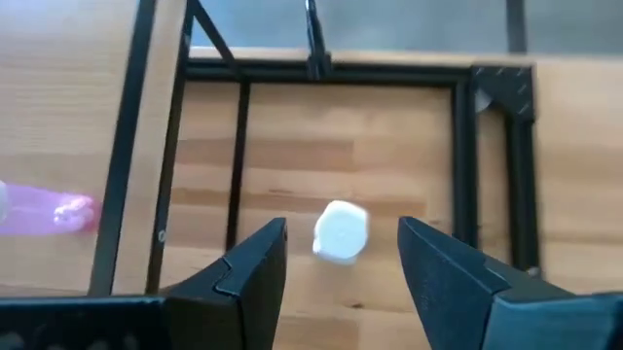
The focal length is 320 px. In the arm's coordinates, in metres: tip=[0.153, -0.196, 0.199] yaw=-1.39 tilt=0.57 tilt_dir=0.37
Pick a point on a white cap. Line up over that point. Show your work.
White cap: at (341, 229)
Going straight down, the gripper lands at: (352, 233)
Offset right in the image ≈ -0.009 m
Offset up in the image ≈ 0.003 m
Image right, in the arm's axes = (cos(yaw), sin(yaw)) = (cos(-1.39), sin(-1.39)) = (0.180, -0.984)
Image up, in the arm's axes = (-sin(yaw), cos(yaw)) = (0.984, 0.180)
Move = offset right * image right + offset up * image up = -0.009 * (0.180, -0.984) + 0.003 * (0.984, 0.180) = (0.001, 0.009) m
New position = tip + move = (0.153, -0.196) + (0.001, 0.009) = (0.154, -0.187) m
Length of the move = sqrt(0.001^2 + 0.009^2) = 0.009 m
Lined up to begin with (within 0.02 m)? 0.009 < 0.02, so yes
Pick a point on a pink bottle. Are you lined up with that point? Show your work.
Pink bottle: at (42, 212)
Going straight down, the gripper lands at: (352, 233)
Offset right in the image ≈ -0.185 m
Offset up in the image ≈ 0.009 m
Image right, in the arm's axes = (cos(yaw), sin(yaw)) = (cos(-1.39), sin(-1.39)) = (0.180, -0.984)
Image up, in the arm's axes = (-sin(yaw), cos(yaw)) = (0.984, 0.180)
Move = offset right * image right + offset up * image up = -0.185 * (0.180, -0.984) + 0.009 * (0.984, 0.180) = (-0.024, 0.184) m
New position = tip + move = (0.153, -0.196) + (-0.024, 0.184) = (0.129, -0.012) m
Length of the move = sqrt((-0.024)^2 + 0.184^2) = 0.186 m
Lined up (within 0.02 m)? 0.186 >= 0.02, so no
